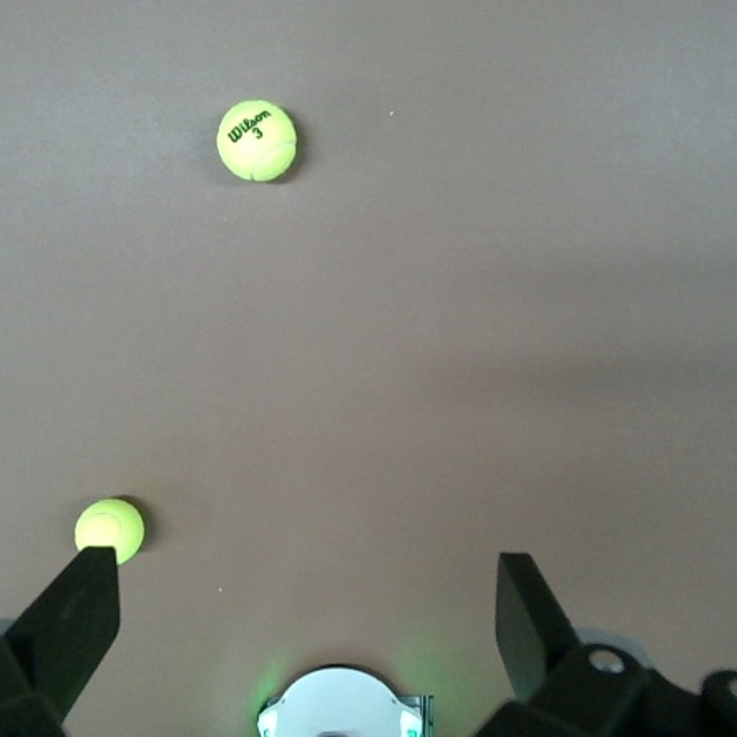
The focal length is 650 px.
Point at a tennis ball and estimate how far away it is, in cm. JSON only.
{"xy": [256, 131], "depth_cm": 54.2}
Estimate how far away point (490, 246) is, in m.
0.613
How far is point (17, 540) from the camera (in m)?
0.702
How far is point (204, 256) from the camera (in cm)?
62.2
